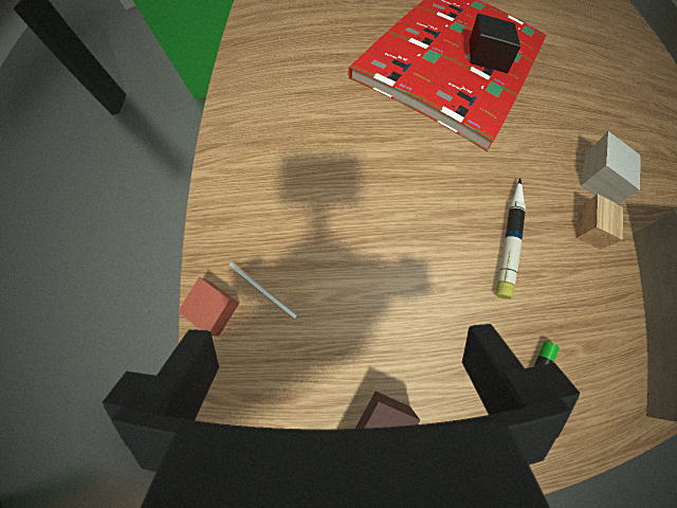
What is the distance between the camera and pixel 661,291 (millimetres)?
192 millimetres

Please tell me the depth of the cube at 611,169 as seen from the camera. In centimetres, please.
20.6 centimetres

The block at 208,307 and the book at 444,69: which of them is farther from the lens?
the book

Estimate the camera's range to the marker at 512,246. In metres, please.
0.225 metres

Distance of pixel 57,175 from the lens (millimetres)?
1394 millimetres

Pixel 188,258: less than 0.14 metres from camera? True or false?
false

